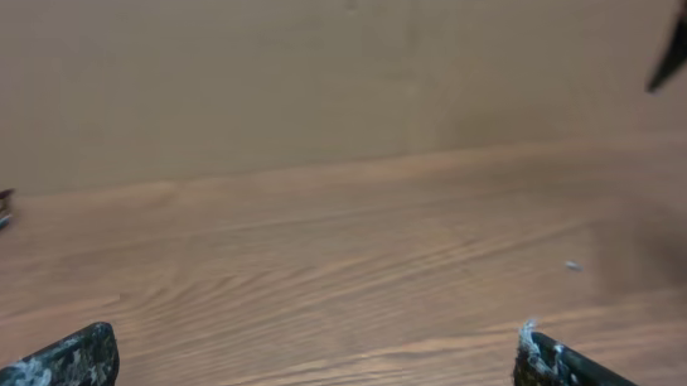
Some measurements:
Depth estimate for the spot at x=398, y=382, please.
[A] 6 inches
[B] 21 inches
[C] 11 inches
C
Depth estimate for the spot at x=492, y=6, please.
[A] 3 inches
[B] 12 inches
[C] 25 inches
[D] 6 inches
C
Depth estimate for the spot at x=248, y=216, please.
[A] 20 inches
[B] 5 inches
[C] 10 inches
A
